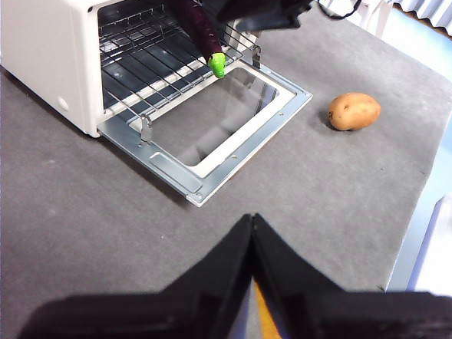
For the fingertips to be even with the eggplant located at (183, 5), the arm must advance 41.0 cm.
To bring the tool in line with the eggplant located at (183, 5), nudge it left.
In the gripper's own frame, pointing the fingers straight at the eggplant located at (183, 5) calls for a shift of 9.4 cm to the left and 9.5 cm up.
